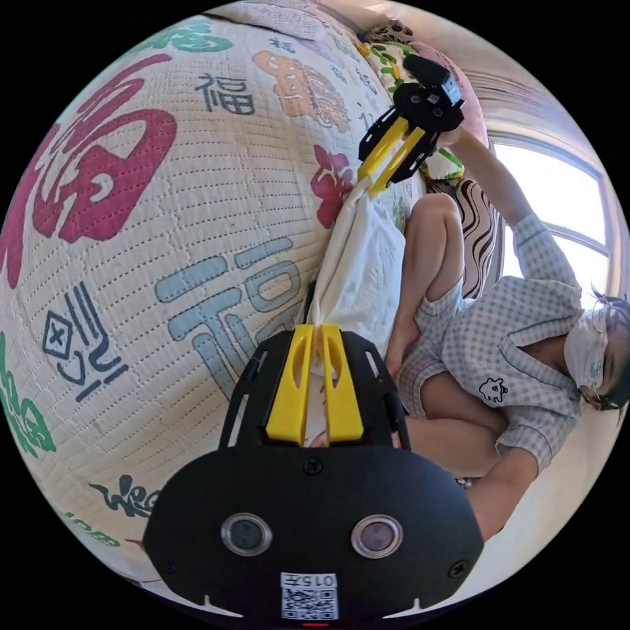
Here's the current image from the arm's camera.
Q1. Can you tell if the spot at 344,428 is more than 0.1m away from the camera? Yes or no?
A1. No.

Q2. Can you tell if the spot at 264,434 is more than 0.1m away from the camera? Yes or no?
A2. No.

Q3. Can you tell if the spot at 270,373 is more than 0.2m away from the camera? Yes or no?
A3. No.

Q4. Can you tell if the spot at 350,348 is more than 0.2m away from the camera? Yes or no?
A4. No.

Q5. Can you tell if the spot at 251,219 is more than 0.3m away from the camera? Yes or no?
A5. No.

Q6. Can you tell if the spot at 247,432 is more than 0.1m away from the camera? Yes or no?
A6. No.

